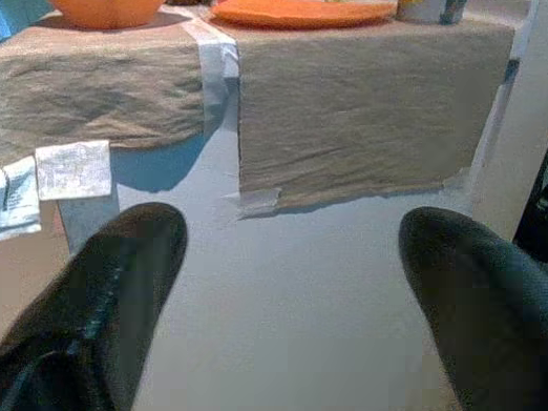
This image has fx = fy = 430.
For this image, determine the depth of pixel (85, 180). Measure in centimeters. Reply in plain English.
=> The camera sees pixel (85, 180) at a depth of 40 centimeters.
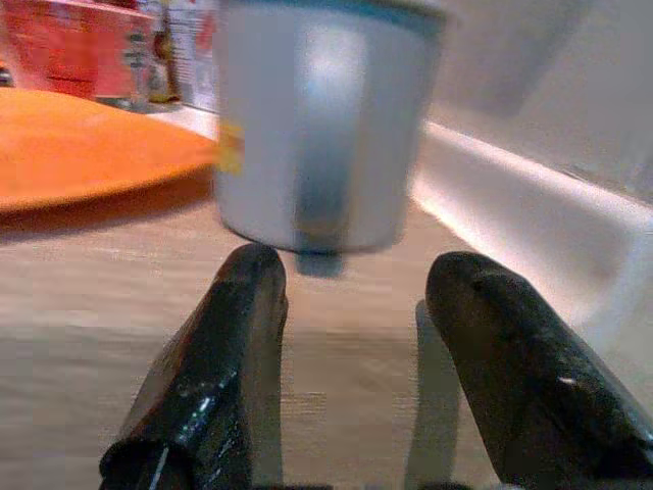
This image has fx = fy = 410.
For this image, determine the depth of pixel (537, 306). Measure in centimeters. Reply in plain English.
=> The camera sees pixel (537, 306) at a depth of 7 centimeters.
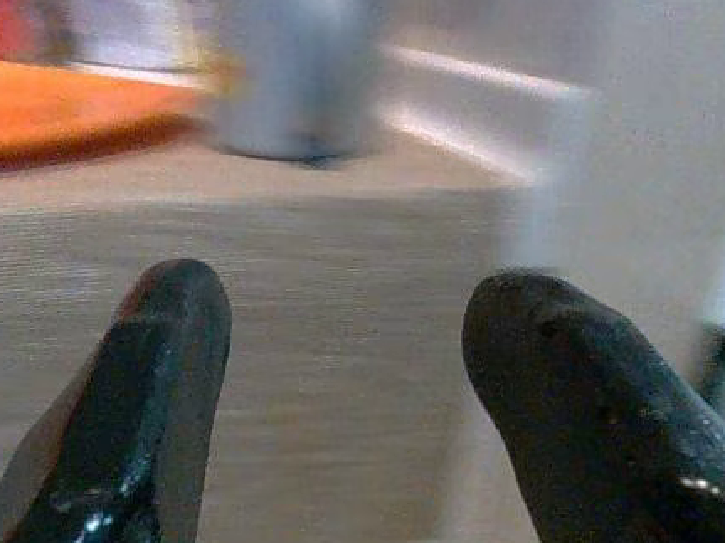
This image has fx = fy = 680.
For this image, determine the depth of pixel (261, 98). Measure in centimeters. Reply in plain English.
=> The camera sees pixel (261, 98) at a depth of 26 centimeters.
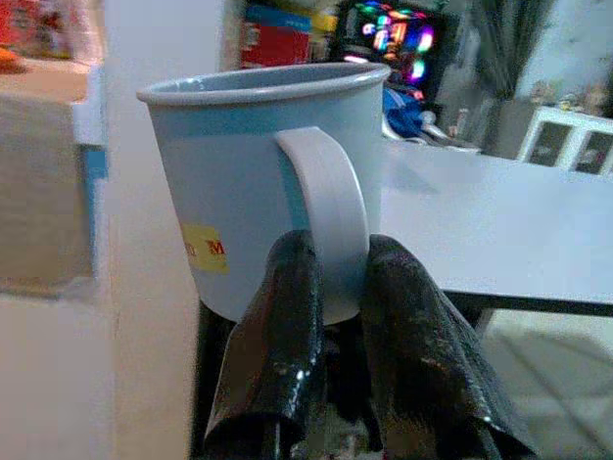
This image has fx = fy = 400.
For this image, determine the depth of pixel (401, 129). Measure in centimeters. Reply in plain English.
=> The camera sees pixel (401, 129) at a depth of 107 centimeters.
